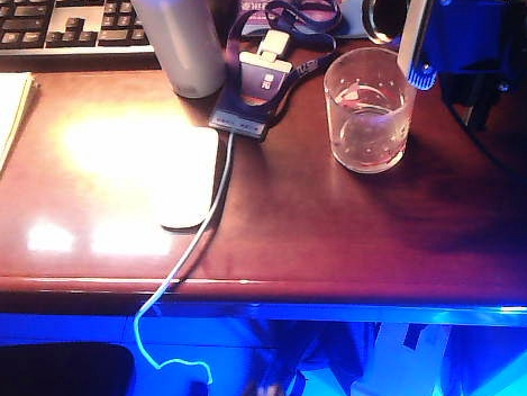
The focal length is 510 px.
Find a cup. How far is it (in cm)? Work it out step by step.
Pixel: (369, 93)
Edge pixels: (365, 47), (378, 171)
Size in the image = √((378 - 365)² + (171 - 47)²) = 125 px
True size ≈ 11.5 cm
Distance = focal length × true size / size in the image = 510 × 11.5 / 125 = 46.9 cm
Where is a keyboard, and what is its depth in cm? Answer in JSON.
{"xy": [17, 11], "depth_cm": 59.8}
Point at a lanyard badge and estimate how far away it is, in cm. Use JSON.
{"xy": [259, 79], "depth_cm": 55.3}
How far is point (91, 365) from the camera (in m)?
0.69
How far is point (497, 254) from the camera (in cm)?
44.5
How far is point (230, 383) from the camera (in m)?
1.29
